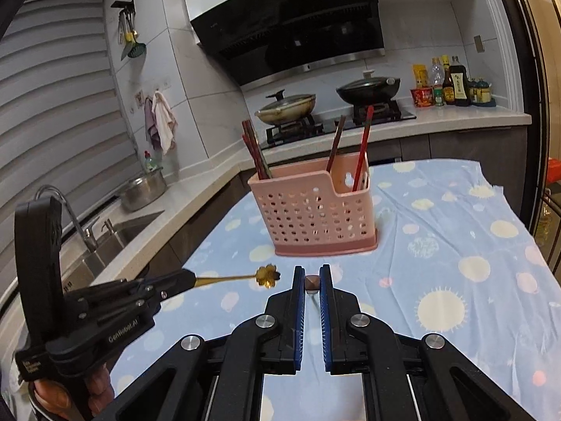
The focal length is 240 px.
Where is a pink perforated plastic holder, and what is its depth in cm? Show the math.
Pixel: (312, 215)
Edges: (306, 161), (319, 255)
Apparent size = sqrt((319 - 306)^2 + (255 - 161)^2) = 95 px
True size: about 15.9 cm
Distance from the camera = focal length * true size / apparent size = 240 * 15.9 / 95 = 40.2 cm
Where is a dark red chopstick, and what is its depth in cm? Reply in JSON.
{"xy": [371, 109], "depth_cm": 34.0}
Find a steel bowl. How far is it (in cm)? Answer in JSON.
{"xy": [141, 190], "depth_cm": 85.5}
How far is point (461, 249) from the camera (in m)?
0.316
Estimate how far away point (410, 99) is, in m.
1.228
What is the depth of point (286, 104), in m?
1.032
